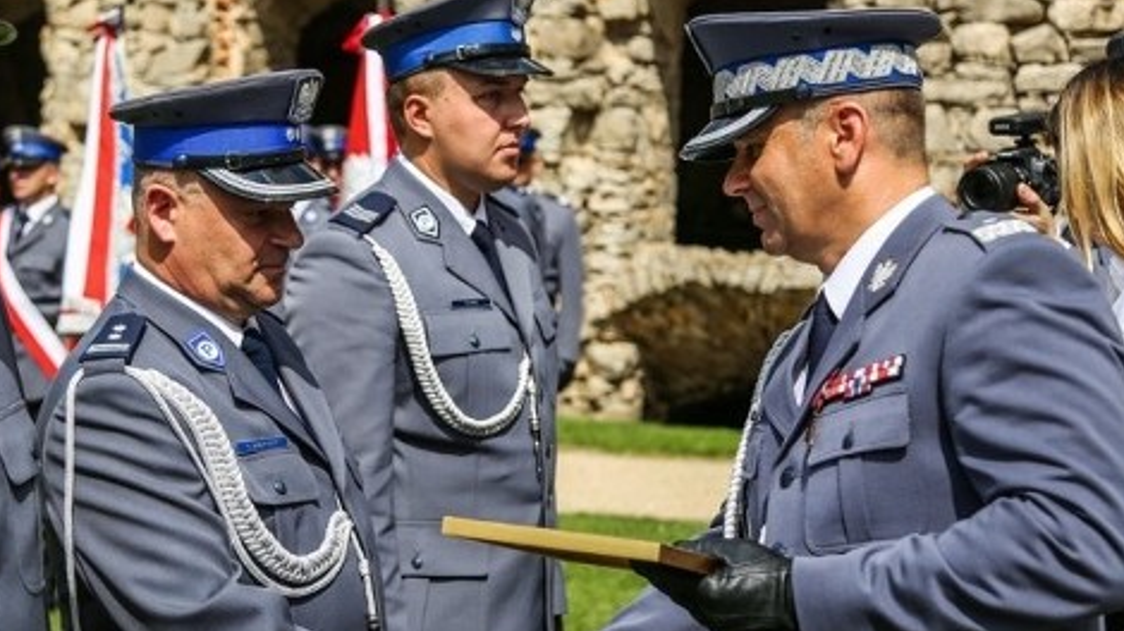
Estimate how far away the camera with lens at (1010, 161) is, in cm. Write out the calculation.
Edges: (956, 184), (1059, 184)
Actual span ≈ 22.6 cm
Span in pixels = 1059 − 956 = 103 px
Focal length ≈ 2020 px
Depth = focal length × actual span ÷ span in pixels = 2020 × 22.6 ÷ 103 = 443.2 cm
